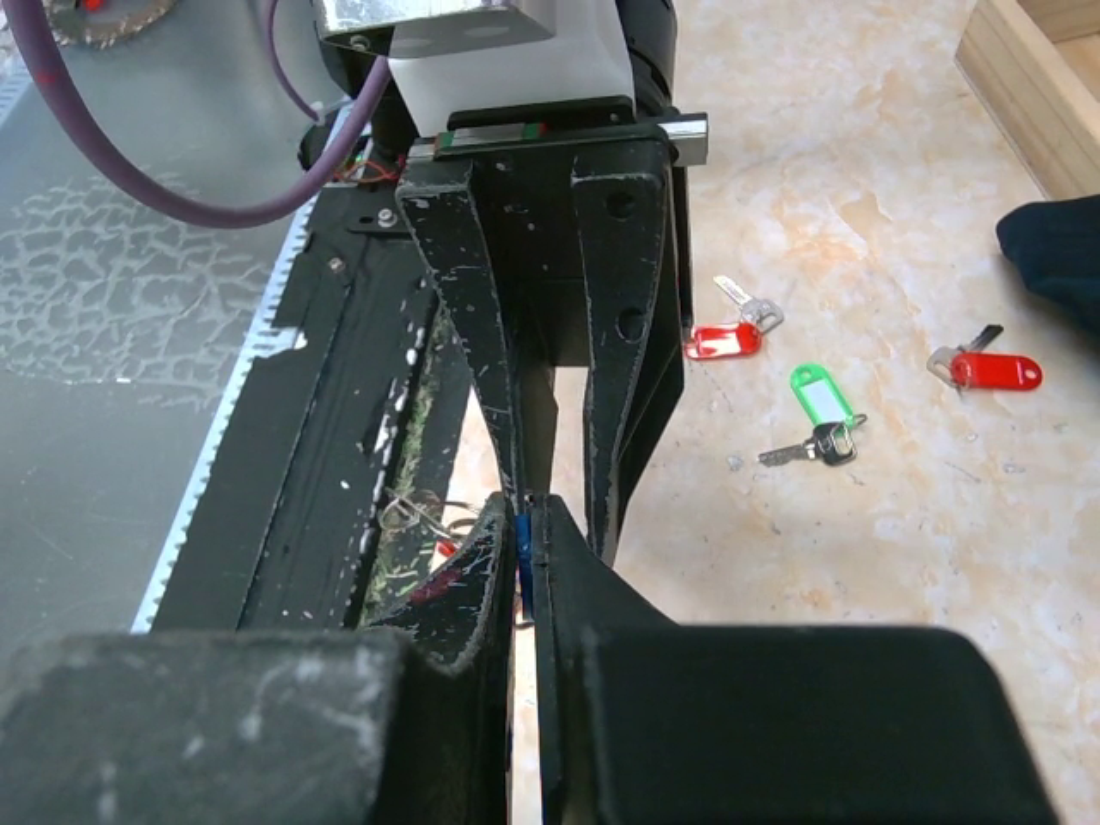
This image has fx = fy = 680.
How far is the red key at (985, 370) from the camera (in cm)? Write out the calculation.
Actual size ≈ 5.0 cm
Edges: (951, 369), (1042, 373)
Size in pixels = √((1042 − 951)² + (373 − 369)²) = 91 px
Depth = focal length × actual size ÷ size in pixels = 680 × 5.0 ÷ 91 = 37.4 cm
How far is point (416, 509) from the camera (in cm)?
41.2
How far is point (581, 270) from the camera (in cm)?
18.6
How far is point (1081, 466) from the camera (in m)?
0.353
